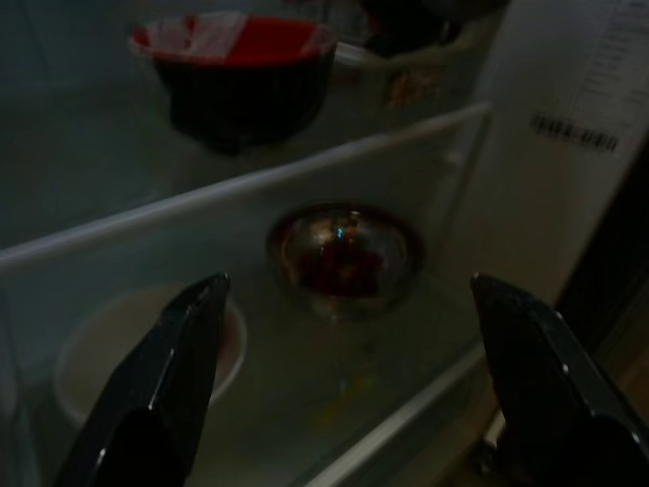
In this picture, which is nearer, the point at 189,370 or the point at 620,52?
the point at 189,370

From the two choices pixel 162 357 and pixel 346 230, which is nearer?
pixel 162 357

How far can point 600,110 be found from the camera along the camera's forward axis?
31.9 cm

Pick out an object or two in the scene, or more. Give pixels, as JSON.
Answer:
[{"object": "dark bowl", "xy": [345, 259]}]

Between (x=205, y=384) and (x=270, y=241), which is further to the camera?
(x=270, y=241)

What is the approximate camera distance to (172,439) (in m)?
0.069

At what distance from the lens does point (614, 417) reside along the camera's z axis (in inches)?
2.45

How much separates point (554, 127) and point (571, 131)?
14 mm

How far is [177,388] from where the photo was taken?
0.072 metres

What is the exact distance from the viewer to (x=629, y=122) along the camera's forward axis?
31.0 cm

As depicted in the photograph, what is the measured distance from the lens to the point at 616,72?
0.997 ft

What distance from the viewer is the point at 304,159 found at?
248 millimetres

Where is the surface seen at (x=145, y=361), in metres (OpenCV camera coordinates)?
(-0.031, 0.021, 0.071)

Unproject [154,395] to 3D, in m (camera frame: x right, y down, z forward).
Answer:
(-0.028, 0.025, 0.066)

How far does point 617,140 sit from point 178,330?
14.27 inches

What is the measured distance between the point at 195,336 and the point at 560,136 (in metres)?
0.362

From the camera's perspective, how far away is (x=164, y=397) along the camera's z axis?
0.220 feet

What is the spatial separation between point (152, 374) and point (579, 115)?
0.371m
